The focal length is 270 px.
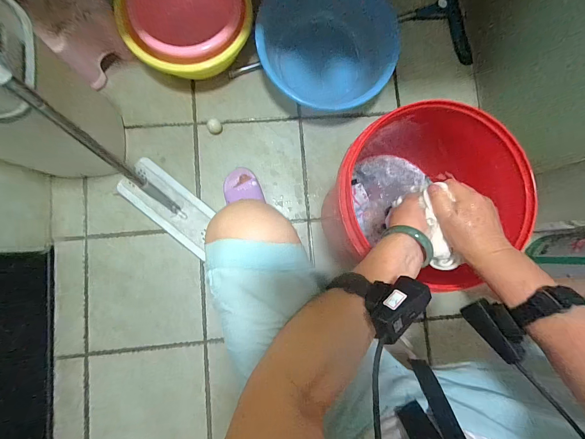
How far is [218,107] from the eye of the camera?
0.781 meters

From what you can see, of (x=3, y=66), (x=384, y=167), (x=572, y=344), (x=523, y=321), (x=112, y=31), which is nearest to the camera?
(x=572, y=344)

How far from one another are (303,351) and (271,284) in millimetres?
71

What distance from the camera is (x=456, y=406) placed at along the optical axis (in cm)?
37.1

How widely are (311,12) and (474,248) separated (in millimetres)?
738

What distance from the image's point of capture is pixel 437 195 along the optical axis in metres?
0.371

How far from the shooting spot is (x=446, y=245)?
37.1cm

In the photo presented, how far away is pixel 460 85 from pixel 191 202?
87.3 centimetres

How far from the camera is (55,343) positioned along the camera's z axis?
694 mm

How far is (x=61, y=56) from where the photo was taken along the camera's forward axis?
65.0 centimetres

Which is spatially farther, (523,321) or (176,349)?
(176,349)

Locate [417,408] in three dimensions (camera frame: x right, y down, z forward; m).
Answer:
(0.160, 0.242, 0.344)

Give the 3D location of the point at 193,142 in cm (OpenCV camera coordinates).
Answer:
(-28.2, -21.8, 76.6)

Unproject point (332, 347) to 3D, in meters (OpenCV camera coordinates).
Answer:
(0.040, 0.127, 0.266)

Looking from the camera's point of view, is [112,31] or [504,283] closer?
[504,283]

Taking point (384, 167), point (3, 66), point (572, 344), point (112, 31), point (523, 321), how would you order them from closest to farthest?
point (572, 344) < point (523, 321) < point (3, 66) < point (384, 167) < point (112, 31)

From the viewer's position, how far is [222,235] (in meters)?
0.270

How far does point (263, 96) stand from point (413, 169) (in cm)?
46.9

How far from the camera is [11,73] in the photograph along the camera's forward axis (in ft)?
1.263

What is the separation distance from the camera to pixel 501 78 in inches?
30.22

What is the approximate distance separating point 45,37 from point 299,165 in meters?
0.661

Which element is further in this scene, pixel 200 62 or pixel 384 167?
pixel 200 62

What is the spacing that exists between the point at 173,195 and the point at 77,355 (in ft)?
1.524
